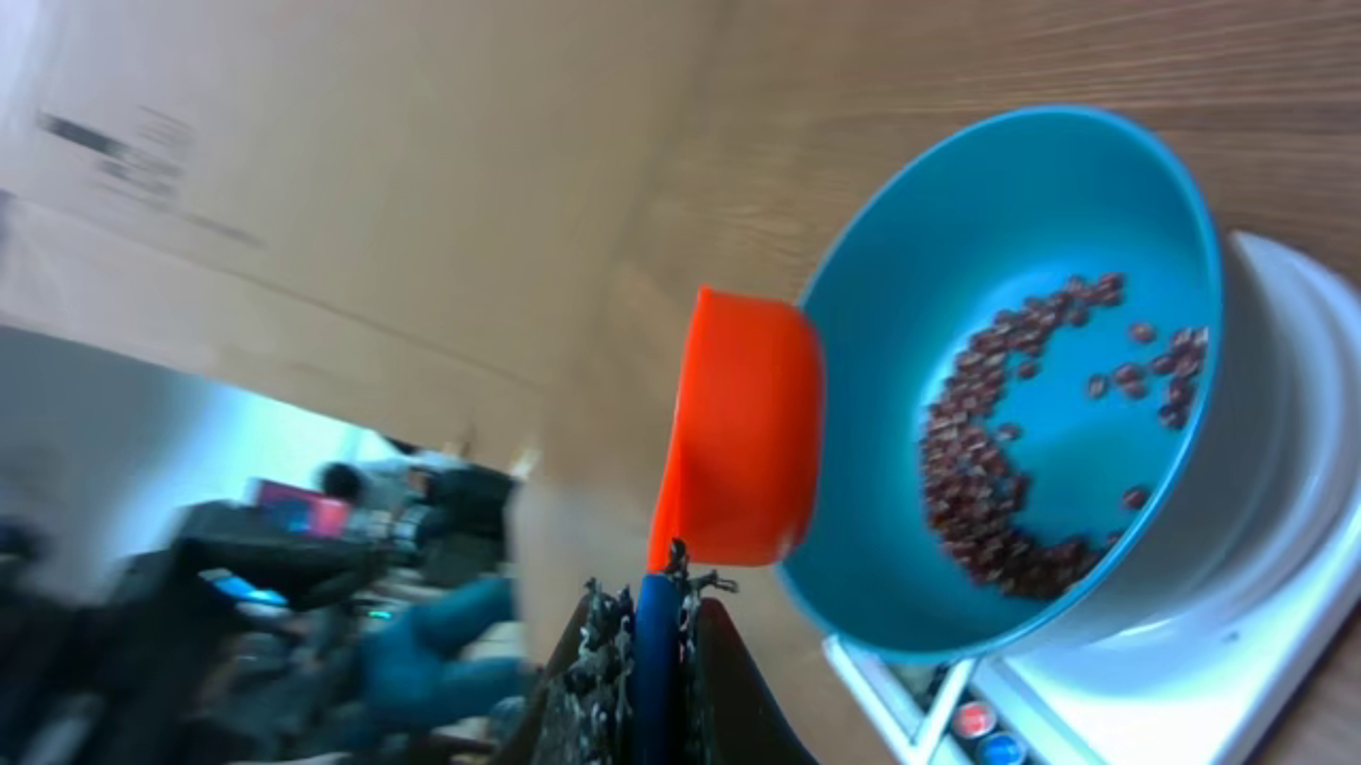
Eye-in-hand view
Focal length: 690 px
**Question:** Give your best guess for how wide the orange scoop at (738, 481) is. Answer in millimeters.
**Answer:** 28

